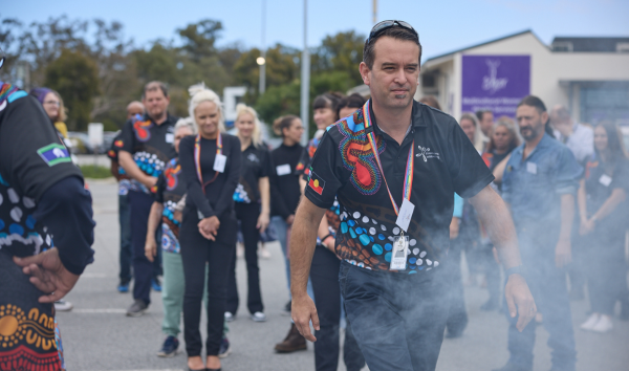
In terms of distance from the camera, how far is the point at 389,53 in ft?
7.86

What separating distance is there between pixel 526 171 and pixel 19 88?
379 centimetres

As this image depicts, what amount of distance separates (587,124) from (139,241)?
5.83m

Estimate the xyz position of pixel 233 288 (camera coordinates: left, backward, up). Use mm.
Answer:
(830, -5887, -1056)

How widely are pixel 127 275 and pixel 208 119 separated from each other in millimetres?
3391

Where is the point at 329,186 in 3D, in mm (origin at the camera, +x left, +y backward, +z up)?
(-64, -2438, -2)

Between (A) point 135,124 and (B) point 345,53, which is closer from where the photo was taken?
(A) point 135,124

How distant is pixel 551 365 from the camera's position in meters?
4.33

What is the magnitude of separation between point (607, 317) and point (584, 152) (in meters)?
1.96

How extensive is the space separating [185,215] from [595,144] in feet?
14.2

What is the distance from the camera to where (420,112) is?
2529 mm

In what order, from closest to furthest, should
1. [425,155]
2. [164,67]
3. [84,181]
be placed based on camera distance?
[84,181] < [425,155] < [164,67]

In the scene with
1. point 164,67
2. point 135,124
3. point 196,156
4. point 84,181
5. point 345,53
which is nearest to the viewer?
point 84,181

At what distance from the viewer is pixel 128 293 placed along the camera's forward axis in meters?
7.01

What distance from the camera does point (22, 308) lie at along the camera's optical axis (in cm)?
179

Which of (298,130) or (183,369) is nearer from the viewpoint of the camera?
(183,369)

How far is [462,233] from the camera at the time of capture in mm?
6258

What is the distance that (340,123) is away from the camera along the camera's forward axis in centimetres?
254

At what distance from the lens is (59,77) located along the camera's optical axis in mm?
44750

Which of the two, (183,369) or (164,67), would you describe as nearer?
(183,369)

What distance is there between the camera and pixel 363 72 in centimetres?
258

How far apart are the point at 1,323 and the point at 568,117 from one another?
22.5 ft

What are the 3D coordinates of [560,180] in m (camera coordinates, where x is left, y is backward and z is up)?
(-1.90, -4.45, 0.04)
